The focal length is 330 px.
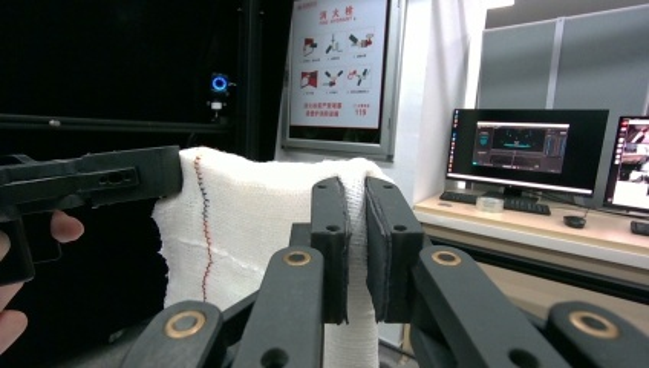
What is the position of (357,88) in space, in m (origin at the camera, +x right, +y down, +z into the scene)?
(0.149, -0.424, 1.479)

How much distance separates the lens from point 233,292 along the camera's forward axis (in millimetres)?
168

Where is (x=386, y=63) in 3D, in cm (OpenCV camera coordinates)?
(26.2, -50.2, 139.1)

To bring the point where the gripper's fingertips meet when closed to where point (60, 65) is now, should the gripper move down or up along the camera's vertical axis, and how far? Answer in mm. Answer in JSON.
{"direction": "up", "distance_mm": 381}

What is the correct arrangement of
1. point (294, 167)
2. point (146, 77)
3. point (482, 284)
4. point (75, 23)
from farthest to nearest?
point (146, 77) > point (75, 23) > point (294, 167) > point (482, 284)

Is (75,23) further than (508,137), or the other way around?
(508,137)

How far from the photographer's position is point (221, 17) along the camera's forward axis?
4.765 ft

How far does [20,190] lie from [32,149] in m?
1.183

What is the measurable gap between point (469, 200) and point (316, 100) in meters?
0.844

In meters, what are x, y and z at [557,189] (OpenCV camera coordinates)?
(1.011, 0.025, 1.426)

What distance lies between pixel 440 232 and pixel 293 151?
830mm

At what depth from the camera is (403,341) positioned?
1499 millimetres

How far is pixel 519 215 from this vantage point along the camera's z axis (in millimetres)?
1302

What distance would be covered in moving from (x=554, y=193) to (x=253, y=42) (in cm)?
146.8

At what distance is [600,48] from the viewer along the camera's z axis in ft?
4.767

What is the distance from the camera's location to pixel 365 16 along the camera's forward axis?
4.674 ft

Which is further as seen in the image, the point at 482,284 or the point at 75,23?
the point at 75,23

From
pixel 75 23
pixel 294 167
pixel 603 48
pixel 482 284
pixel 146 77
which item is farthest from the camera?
pixel 603 48

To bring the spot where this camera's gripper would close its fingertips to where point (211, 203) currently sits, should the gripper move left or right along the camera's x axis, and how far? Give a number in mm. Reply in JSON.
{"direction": "left", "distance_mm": 65}

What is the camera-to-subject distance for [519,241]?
115.7cm

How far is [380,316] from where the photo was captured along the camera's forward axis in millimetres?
83

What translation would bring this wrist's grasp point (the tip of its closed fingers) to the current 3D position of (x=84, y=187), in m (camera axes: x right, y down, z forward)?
(-0.114, -0.005, 0.034)

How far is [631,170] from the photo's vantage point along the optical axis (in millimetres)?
1250

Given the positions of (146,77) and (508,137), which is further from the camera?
(508,137)

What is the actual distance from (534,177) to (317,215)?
168.0 centimetres

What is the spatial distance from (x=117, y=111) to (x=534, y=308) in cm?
167.6

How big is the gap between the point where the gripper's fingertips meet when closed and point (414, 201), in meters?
1.352
